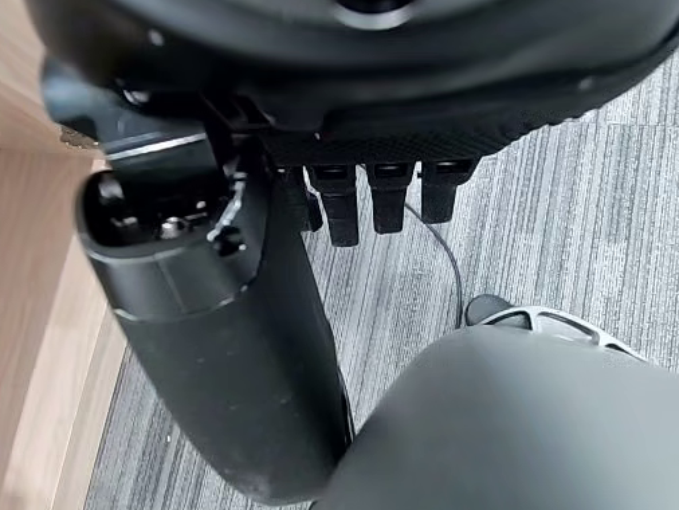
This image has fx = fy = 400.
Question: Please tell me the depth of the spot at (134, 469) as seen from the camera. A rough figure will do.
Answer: Roughly 63 centimetres.

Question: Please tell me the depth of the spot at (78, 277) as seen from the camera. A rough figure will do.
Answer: Roughly 65 centimetres.

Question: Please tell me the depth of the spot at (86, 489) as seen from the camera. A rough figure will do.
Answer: Roughly 64 centimetres.

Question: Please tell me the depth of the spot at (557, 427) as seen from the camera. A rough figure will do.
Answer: Roughly 8 centimetres.

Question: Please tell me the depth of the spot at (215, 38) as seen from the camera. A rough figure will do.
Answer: Roughly 5 centimetres.

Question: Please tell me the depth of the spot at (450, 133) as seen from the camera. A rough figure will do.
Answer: Roughly 7 centimetres.

